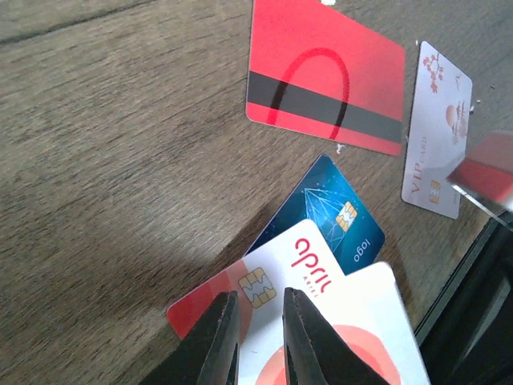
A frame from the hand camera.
Query: If a pointer landed on the red card at <326, 76> when it was meant for the white marked card at <438, 124>, which direction would correct it, right or left?
1: right
2: left
Result: 1: right
Query: For a vector drawn from the white marked card at <438, 124> to the red card at <326, 76> in image coordinates, does its horizontal component point right or left?
1: right
2: left
Result: 2: left
Query: Using top-left origin pixel coordinates, which of the white marked card at <438, 124> or the blue credit card at <323, 198> has the maximum vertical coordinate?
1: the blue credit card
2: the white marked card
Result: 1: the blue credit card
Query: If the robot must leave behind whichever item appears nearer the bottom of the photo, which of the blue credit card at <323, 198> or the red card at <326, 76> does it take?
1: the blue credit card
2: the red card
Result: 2: the red card
